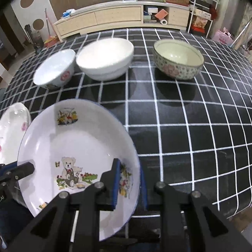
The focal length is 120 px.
1. the surface at (142, 33) or the flower-patterned bowl near (178, 58) nearer to camera
Should be the flower-patterned bowl near (178, 58).
2. What's the depth to the surface at (114, 77)? No need to be exact.
I'd estimate 212 mm.
3. What's the as-the-crow-flies distance from the surface at (142, 33) to the flower-patterned bowl near (178, 58)? No need to be exact.
Roughly 204 mm in a straight line.
4. Which is closest to the camera between the surface at (164, 117) and the surface at (123, 195)?
The surface at (123, 195) is in front.
